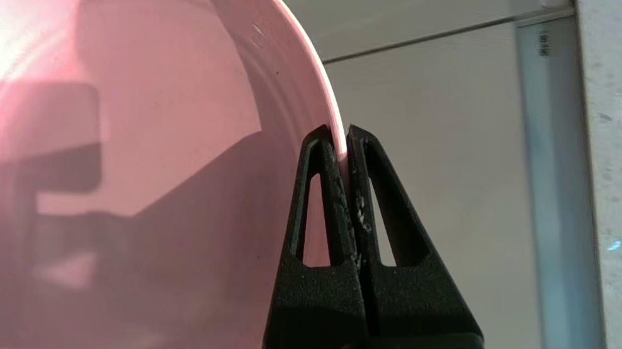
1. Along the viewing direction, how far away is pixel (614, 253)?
Roughly 0.244 meters from the viewpoint.
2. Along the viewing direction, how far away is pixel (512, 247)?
Roughly 0.291 meters from the viewpoint.
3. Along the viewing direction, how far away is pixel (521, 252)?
Roughly 0.288 meters from the viewpoint.
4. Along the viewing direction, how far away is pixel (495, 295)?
Roughly 0.299 meters from the viewpoint.
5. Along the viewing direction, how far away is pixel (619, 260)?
Roughly 0.243 meters from the viewpoint.
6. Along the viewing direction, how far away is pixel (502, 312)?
Roughly 0.297 meters from the viewpoint.
